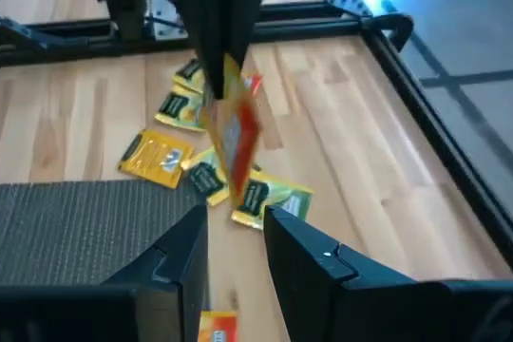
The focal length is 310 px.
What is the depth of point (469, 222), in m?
0.327
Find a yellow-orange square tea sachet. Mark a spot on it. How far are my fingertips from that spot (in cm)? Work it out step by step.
Where the fingertips would meet: at (241, 220), depth ≈ 10.9 cm
Yellow-orange square tea sachet: at (155, 155), depth ≈ 37.1 cm
Ahead = object depth - fingertip depth = 37.1 - 10.9 = 26.2 cm
Right of the fingertips ≈ -7.8 cm
Down from the fingertips ≈ -3.4 cm
Total distance = √(ahead² + right² + down²) = √(26.2² + (-7.8)² + (-3.4)²) = 27.5 cm
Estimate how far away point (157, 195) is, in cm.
34.5
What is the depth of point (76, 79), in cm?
44.4
